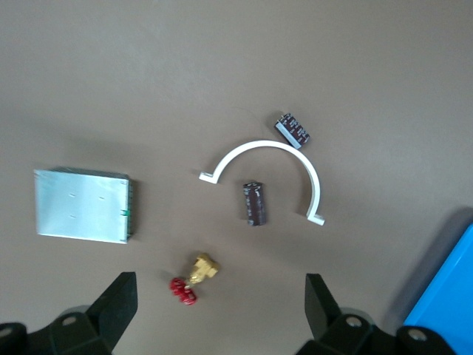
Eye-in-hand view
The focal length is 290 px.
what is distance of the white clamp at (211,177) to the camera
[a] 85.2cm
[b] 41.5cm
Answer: b
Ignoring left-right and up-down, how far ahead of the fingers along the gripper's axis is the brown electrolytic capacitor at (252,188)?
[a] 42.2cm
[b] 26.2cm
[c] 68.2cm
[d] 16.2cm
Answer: b
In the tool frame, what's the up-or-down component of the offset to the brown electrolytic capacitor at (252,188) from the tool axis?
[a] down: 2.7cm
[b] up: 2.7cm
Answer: b
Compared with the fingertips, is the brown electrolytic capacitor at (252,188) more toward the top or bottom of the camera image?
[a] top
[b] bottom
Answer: a
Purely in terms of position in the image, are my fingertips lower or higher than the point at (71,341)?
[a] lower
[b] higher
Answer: b
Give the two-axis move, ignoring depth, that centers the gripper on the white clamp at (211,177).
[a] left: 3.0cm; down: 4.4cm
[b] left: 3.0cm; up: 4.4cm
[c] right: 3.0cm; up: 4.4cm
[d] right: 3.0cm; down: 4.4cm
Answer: b
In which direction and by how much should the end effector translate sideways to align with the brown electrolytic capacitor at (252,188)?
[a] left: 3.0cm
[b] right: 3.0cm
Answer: b
